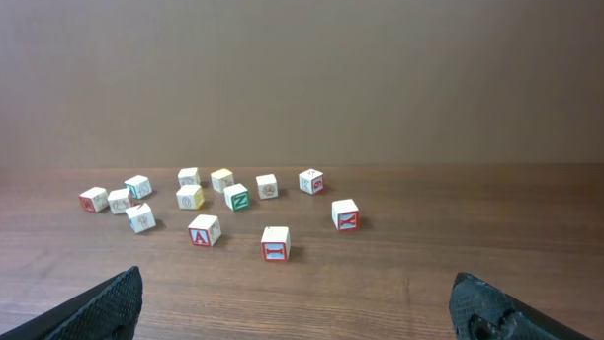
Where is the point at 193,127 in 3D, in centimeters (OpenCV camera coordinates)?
(-21.6, -8.5, 63.3)

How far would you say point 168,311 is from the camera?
32.6 centimetres

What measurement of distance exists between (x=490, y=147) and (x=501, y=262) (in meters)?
0.282

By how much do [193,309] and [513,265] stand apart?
347mm

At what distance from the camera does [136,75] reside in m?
0.600

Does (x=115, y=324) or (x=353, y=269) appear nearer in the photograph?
(x=115, y=324)

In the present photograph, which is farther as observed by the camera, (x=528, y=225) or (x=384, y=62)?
(x=384, y=62)

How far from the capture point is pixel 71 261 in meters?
0.409

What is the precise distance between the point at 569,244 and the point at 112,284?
471 millimetres

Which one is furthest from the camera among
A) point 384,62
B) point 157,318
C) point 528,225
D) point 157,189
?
point 157,189

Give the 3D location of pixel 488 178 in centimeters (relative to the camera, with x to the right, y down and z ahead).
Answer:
(31.1, 1.4, 53.7)

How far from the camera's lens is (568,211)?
17.23 inches

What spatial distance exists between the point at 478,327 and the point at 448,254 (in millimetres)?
325

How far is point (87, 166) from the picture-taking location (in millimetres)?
710

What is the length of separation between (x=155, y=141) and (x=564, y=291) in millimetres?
681

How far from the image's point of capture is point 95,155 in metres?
0.694

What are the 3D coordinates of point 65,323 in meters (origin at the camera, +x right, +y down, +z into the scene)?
(-0.048, 0.031, 0.064)

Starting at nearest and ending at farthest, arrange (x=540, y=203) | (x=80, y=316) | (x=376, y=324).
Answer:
(x=80, y=316) < (x=376, y=324) < (x=540, y=203)

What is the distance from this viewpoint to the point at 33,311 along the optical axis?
0.336 meters

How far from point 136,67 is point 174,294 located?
44.5 cm

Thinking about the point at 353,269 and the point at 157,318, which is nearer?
the point at 157,318

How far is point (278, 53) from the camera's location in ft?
1.806

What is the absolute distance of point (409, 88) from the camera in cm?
54.7
